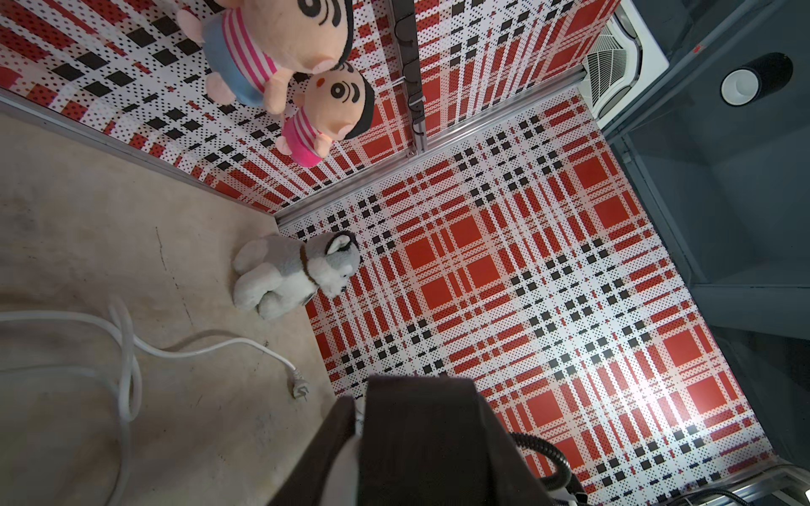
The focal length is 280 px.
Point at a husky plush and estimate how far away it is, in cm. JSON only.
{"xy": [282, 267], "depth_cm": 53.3}
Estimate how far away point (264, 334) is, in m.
0.557
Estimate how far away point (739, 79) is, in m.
1.327
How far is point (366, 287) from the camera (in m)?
0.821
